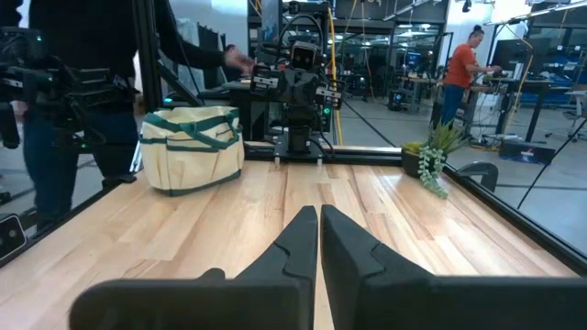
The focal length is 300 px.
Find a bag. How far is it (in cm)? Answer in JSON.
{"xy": [193, 149], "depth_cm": 52.1}
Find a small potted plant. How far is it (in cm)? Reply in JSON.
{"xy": [425, 155], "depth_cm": 65.5}
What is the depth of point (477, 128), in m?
5.034
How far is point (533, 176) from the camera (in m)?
3.291
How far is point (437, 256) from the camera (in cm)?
41.3
